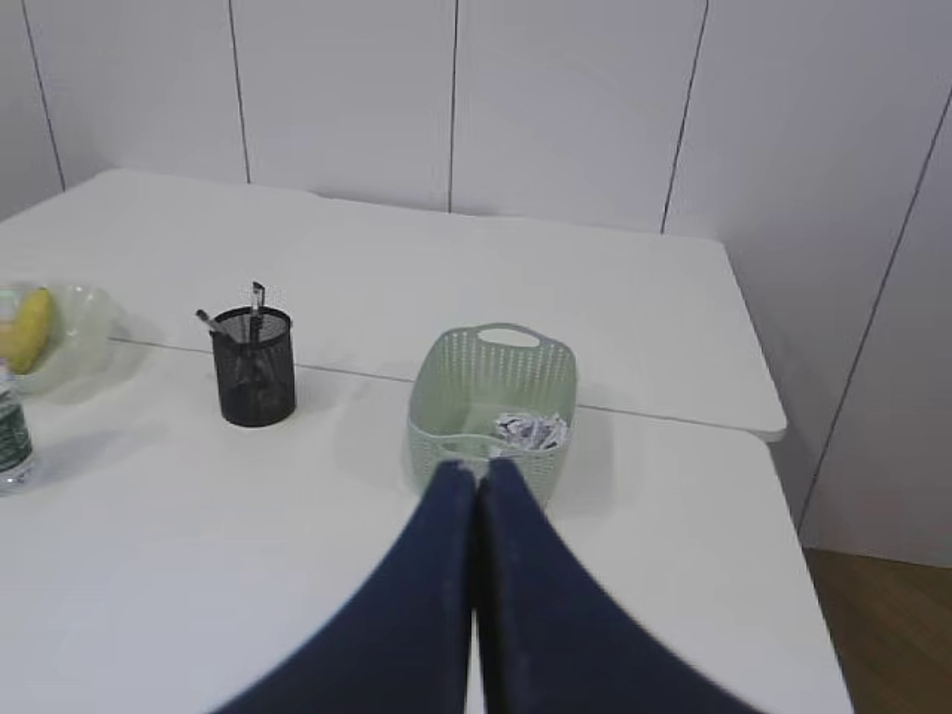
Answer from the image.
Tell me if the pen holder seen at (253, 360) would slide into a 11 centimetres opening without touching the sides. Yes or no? yes
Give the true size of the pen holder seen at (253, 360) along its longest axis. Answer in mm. 128 millimetres
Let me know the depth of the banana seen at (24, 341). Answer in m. 0.847 metres
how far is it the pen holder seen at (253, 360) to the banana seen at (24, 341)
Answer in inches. 12.4 inches
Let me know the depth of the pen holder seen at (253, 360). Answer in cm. 74.0 centimetres
